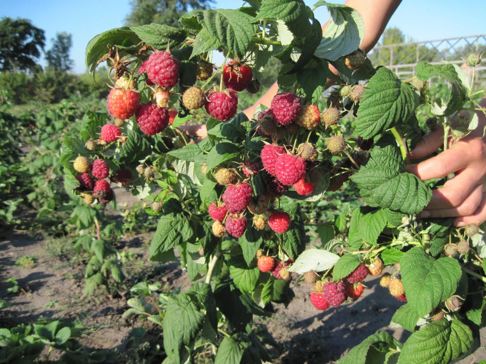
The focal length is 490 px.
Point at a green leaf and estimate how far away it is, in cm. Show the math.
Position in the image: (390, 180)
Edge pixels: (369, 158), (419, 211)
Size in the image = √((419 − 369)² + (211 − 158)²) = 73 px
True size ≈ 5.1 cm
Depth = focal length × true size / size in the image = 490 × 5.1 / 73 = 34.2 cm
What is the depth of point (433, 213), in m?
0.379
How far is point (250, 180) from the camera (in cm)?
34.2
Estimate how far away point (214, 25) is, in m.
0.272
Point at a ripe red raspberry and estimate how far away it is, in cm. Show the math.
Position in the image: (162, 69)
Edge pixels: (150, 54), (175, 84)
Size in the image = √((175 − 150)² + (84 − 54)²) = 39 px
True size ≈ 2.3 cm
Depth = focal length × true size / size in the image = 490 × 2.3 / 39 = 28.9 cm
